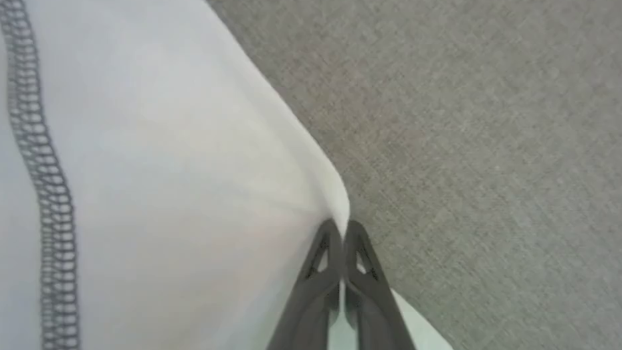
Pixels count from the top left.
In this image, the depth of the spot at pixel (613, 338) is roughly 0.100 meters.
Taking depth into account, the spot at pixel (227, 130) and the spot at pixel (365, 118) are 0.041 meters apart.
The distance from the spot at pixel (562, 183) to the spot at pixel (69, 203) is 0.146 meters.
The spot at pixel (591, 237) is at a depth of 0.098 meters.
